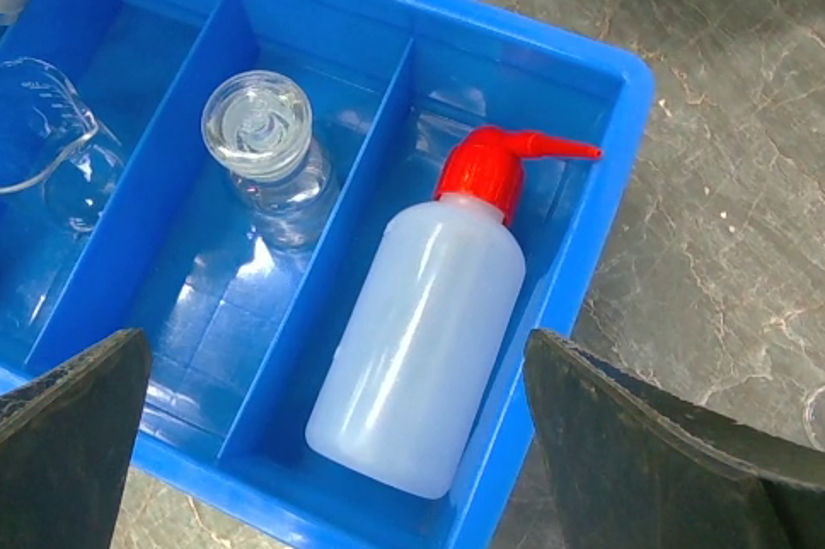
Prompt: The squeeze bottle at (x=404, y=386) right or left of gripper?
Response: right

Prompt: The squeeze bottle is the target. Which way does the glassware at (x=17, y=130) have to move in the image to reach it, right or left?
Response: right

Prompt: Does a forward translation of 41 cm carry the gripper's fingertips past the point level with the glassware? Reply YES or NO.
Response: YES

